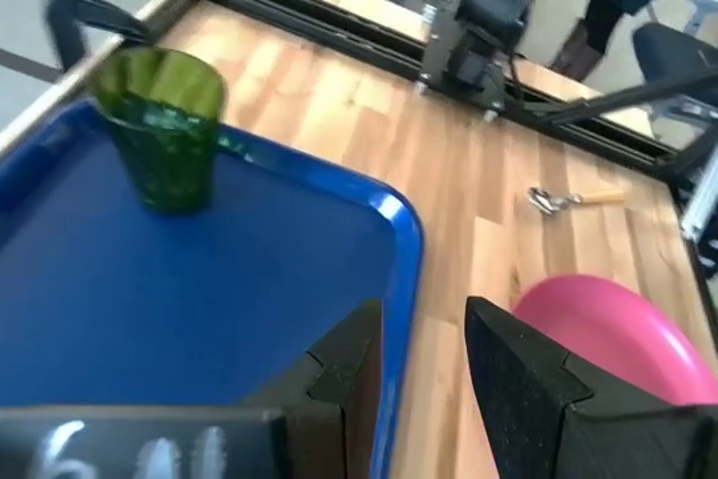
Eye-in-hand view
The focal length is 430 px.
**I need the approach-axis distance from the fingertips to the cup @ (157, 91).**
10.2 in along the approach axis.

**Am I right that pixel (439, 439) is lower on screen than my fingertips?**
Yes.

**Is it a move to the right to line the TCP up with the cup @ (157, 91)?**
no

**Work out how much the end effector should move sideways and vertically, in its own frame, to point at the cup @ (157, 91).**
The gripper should go 7.6 in left and 2.1 in up.

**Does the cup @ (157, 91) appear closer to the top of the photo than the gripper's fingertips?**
Yes.

